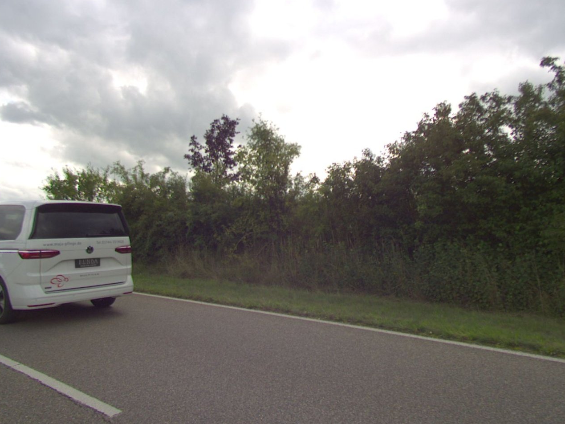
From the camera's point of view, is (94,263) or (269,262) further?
(269,262)

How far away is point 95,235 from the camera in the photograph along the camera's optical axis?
5.72m

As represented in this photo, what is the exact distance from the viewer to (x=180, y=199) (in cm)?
1429

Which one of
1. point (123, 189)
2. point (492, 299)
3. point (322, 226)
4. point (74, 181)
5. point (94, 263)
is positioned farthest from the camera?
point (74, 181)

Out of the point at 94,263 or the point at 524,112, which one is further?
the point at 524,112

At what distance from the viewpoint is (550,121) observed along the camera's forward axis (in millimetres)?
8131

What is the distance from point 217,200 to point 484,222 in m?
8.11

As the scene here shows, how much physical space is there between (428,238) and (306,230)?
3567 millimetres

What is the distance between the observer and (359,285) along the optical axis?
944 centimetres

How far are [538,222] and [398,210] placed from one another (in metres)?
2.74

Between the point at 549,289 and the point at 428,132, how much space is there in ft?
12.0

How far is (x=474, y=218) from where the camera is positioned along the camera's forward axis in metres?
9.70

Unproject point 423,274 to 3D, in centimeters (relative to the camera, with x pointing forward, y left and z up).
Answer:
(905, -284, -123)

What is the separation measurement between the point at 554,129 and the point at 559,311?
3.67 m

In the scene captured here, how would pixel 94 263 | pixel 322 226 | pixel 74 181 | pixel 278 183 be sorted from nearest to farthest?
1. pixel 94 263
2. pixel 322 226
3. pixel 278 183
4. pixel 74 181

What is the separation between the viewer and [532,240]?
8298mm

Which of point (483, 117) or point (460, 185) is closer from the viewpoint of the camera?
point (460, 185)

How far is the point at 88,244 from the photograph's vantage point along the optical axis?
5.70 meters

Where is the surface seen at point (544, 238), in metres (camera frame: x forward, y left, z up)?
(8.28, -4.81, -0.49)

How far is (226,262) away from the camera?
1261 cm

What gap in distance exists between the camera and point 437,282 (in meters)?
8.61

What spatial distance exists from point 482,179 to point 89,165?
15143 millimetres

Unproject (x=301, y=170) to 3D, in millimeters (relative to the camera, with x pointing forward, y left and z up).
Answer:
(13506, -574, 1203)
